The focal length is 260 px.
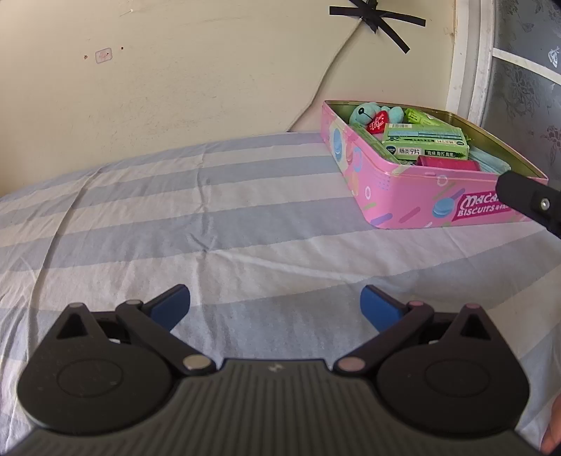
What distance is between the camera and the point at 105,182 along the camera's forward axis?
0.366 metres

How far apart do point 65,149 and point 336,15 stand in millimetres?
599

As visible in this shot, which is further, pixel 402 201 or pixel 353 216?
pixel 353 216

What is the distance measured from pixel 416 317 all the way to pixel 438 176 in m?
0.180

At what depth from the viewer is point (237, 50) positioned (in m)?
0.377

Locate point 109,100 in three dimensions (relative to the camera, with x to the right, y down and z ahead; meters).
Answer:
(-0.304, -0.232, 0.375)

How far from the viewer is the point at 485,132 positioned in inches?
13.49

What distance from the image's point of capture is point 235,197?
0.303 meters

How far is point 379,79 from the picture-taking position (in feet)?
1.477

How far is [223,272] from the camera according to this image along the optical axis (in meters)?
0.214

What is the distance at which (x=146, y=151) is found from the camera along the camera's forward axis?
17.99 inches

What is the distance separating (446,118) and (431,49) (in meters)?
0.172

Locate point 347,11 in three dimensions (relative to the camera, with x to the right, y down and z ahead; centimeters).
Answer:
(13.6, -39.8, 35.0)

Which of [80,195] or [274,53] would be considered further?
[274,53]

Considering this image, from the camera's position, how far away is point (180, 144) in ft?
1.530

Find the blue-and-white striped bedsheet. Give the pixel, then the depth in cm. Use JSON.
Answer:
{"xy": [210, 217], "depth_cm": 27.4}

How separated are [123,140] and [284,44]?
351 millimetres
